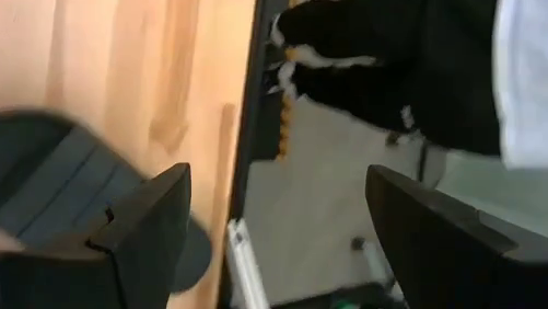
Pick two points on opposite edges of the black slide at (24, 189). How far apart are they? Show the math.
True size: about 8.6 cm
Endpoints: (0, 226), (69, 122)
Apparent size = sqrt((69 - 0)^2 + (226 - 122)^2) = 125 px
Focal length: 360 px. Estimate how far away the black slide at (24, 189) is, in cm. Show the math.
Distance = focal length * true size / apparent size = 360 * 8.6 / 125 = 24.8 cm
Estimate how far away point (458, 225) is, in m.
0.067
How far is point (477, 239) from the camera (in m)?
0.062
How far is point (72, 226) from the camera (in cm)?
25.9
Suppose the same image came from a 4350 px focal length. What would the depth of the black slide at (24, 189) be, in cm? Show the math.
Distance = focal length * true size / apparent size = 4350 * 8.6 / 125 = 299.3 cm
